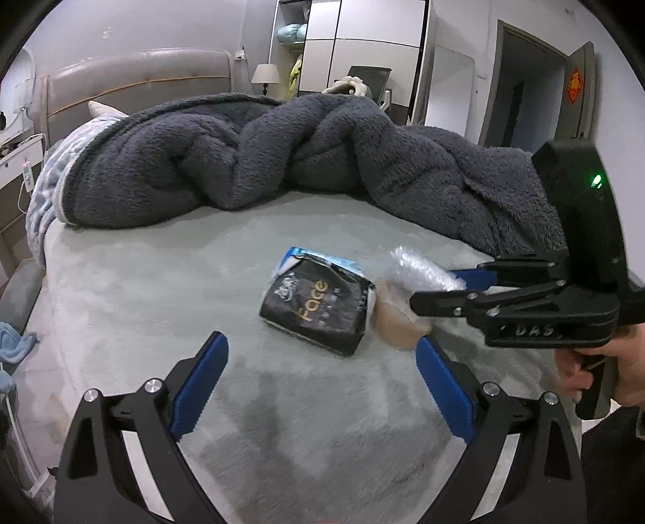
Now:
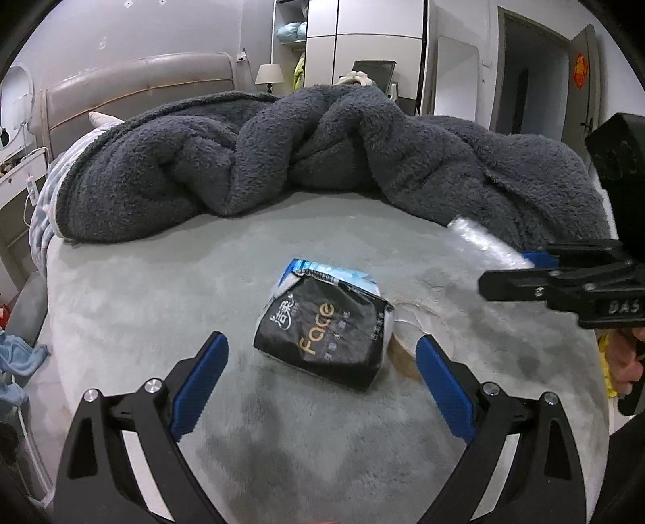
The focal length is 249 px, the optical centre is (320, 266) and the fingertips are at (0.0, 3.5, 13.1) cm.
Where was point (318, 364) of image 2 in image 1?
[313, 330]
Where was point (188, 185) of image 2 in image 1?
[195, 179]
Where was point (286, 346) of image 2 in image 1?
[287, 314]
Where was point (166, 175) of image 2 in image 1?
[176, 169]
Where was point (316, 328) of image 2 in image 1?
[312, 300]
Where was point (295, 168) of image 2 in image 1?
[292, 168]
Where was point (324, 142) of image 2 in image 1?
[319, 147]
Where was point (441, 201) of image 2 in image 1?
[422, 205]
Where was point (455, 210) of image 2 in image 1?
[435, 213]
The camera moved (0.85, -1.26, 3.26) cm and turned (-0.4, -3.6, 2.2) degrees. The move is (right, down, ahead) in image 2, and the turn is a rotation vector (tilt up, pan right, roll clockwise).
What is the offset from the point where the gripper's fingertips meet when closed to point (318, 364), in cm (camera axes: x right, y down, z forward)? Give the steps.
In image 1: (313, 330)
Lens distortion: too large to triangulate
Depth by eye ≈ 12.9 cm
Right of the camera ≈ -0.1 cm
Down from the camera ≈ 5.4 cm
From the fingertips = (right, down, depth) − fingertips = (-0.1, 5.4, 12.9) − (0.0, 3.5, 13.1) = (-0.1, 1.9, -0.2) cm
Would the fingertips close on that exact spot? no
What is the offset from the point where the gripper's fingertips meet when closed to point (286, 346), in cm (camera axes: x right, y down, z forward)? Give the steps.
In image 1: (287, 314)
Lens distortion: small
Corrected for the turn = (287, 314) rotated by (0.4, 3.6, -2.2) degrees = (305, 313)
Parallax in y = 313 − 346 = -33 px
Pixels from centre = 313 − 266 = 47 px
Depth = (focal length × move down − pixels from centre × move ahead) / parallax = (249 × (-1.26) − 47 × 3.26) / (-33) = (-313.74 − 153.22) / (-33) = -466.96 / (-33) = 14.2 cm
Right of the camera ≈ -2.0 cm
Down from the camera ≈ 4.7 cm
From the fingertips = (right, down, depth) − fingertips = (-2.0, 4.7, 14.2) − (0.0, 3.5, 13.1) = (-2.0, 1.2, 1.1) cm
Would the fingertips close on that exact spot? maybe
